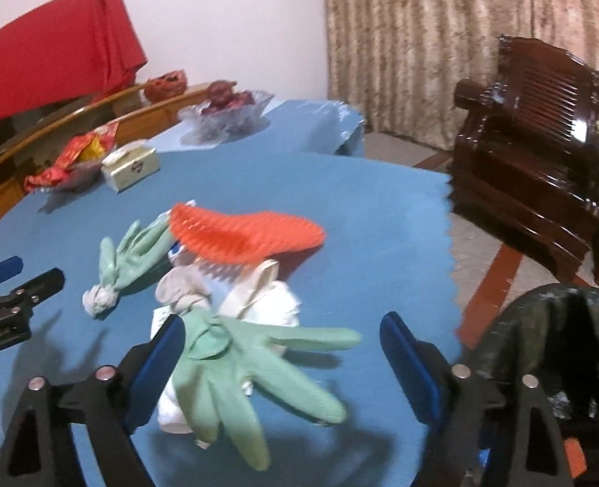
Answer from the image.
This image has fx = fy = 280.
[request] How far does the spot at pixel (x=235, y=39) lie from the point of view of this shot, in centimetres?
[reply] 150.9 cm
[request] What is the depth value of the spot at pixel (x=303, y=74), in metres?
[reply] 2.063 m
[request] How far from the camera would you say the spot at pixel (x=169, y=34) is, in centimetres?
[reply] 118.9 cm
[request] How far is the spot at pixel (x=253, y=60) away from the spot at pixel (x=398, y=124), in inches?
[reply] 49.7 in
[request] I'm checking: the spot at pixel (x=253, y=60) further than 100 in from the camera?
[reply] no
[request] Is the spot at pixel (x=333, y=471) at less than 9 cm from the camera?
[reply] no
